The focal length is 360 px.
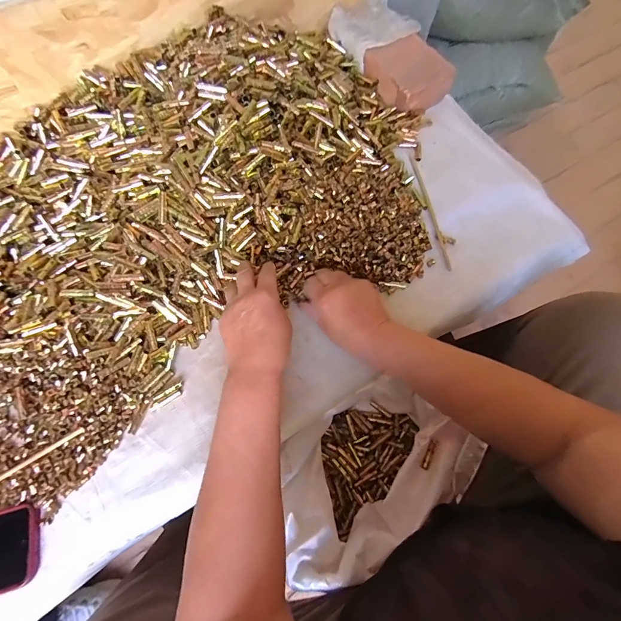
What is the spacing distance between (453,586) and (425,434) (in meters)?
0.229

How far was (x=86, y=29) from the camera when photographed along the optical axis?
1.511 ft

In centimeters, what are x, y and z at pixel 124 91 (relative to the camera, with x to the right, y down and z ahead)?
(-26.0, -30.5, 49.5)

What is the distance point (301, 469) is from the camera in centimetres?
48.6

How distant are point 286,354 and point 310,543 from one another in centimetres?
23.1

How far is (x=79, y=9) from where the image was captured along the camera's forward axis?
44.2cm

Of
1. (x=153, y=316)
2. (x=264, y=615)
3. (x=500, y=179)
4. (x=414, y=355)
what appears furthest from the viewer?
(x=500, y=179)

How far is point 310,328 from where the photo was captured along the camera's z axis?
1.580ft

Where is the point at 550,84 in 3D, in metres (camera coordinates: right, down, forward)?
(0.722, -0.681, 1.069)

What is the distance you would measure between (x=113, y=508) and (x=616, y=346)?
64.3 centimetres

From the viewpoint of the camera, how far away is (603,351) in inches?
18.42

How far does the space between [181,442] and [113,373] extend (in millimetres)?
122

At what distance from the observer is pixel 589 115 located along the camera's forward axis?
4.039 ft

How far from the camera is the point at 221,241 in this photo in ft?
1.591

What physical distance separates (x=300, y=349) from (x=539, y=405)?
0.276 m

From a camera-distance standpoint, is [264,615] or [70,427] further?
[70,427]

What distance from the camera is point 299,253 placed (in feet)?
1.644

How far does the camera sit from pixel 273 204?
1.562 ft

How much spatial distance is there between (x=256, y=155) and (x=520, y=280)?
411 millimetres

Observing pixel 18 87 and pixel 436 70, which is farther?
pixel 436 70

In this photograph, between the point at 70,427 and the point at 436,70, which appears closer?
the point at 70,427

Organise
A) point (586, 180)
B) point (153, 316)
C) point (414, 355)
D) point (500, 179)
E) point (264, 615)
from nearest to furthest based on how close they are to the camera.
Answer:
point (264, 615), point (414, 355), point (153, 316), point (500, 179), point (586, 180)

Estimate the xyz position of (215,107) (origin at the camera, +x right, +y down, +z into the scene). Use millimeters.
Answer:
(-129, -274, 481)
